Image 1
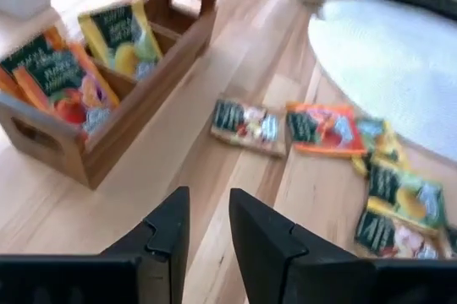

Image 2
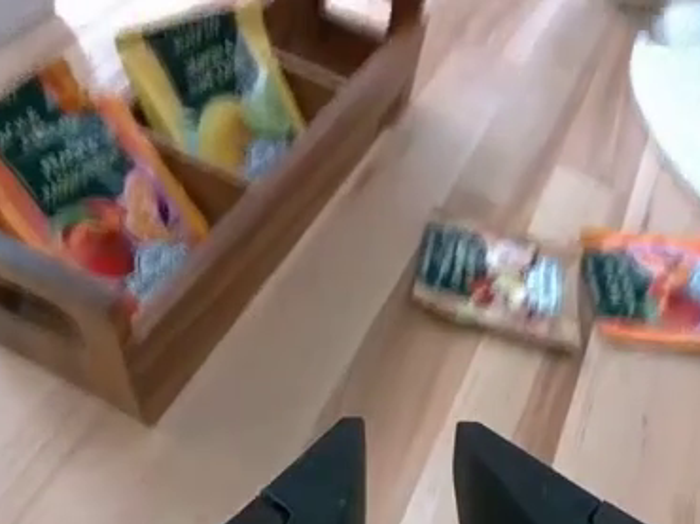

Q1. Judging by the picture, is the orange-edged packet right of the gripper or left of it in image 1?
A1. Right

